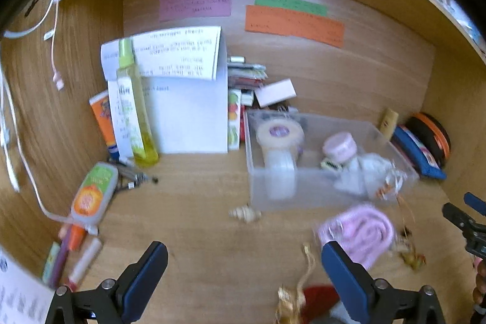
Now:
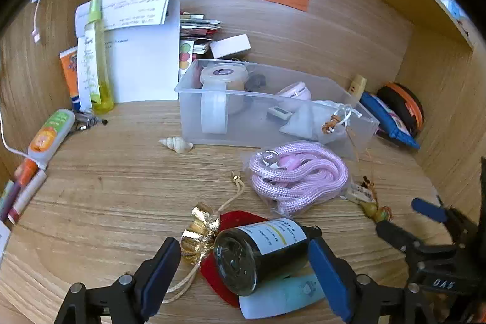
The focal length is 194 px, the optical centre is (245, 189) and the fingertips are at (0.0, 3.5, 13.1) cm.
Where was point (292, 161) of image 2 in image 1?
[352, 228]
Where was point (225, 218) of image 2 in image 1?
[308, 294]
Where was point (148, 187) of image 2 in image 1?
[228, 264]
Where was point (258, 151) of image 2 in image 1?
[323, 220]
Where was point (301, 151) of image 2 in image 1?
[358, 216]
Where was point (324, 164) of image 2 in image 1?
[375, 225]
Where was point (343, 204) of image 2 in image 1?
[389, 258]
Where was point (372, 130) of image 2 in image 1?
[413, 184]
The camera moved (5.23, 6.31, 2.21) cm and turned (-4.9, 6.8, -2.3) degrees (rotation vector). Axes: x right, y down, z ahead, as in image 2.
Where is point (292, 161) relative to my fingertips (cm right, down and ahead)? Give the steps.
In image 1: (352, 228)
Lens distortion: too large to triangulate
Depth ~ 20.2 cm
Right of the camera = (x - centre x) * depth / focal length = (292 - 245) * 20.2 / 194 = 4.9 cm
Down from the camera = (y - centre y) * depth / focal length = (161 - 189) * 20.2 / 194 = -2.9 cm
From the fingertips = (right, down, depth) - fingertips = (4.9, -2.9, 20.2) - (0.0, 3.5, 13.1) = (4.9, -6.4, 7.1) cm
Between the fingers? no
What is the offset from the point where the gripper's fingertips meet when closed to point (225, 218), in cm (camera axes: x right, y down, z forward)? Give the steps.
In image 1: (308, 294)
Lens distortion: too large to triangulate
Depth ~ 14.0 cm
Right of the camera = (x - centre x) * depth / focal length = (225 - 245) * 14.0 / 194 = -1.4 cm
Down from the camera = (y - centre y) * depth / focal length = (218 - 189) * 14.0 / 194 = 2.1 cm
From the fingertips = (right, down, depth) - fingertips = (-1.4, 2.1, 14.0) - (0.0, 3.5, 13.1) = (-1.4, -1.4, 0.9) cm
Between the fingers? maybe
